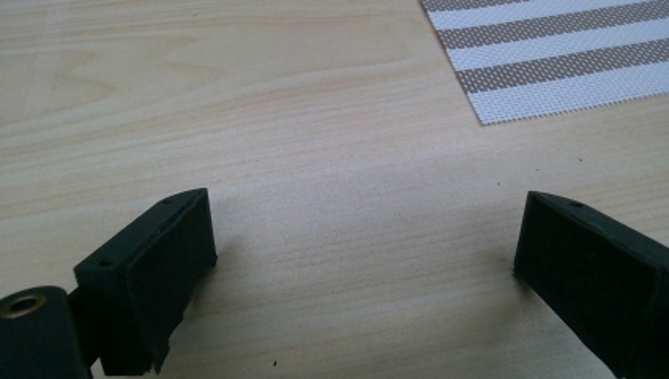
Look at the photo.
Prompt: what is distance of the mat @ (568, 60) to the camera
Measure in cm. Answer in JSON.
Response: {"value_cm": 13.4}

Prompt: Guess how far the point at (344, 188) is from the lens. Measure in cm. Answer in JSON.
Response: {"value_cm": 10.9}

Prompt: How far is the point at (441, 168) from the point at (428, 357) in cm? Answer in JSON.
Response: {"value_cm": 5.7}

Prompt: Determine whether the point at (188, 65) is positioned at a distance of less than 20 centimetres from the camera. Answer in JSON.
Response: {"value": true}

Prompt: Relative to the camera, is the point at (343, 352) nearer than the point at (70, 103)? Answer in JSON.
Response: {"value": true}

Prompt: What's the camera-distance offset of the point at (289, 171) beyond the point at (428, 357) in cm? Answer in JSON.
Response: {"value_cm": 2.5}

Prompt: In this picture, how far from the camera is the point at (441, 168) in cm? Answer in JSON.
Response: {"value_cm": 11.3}

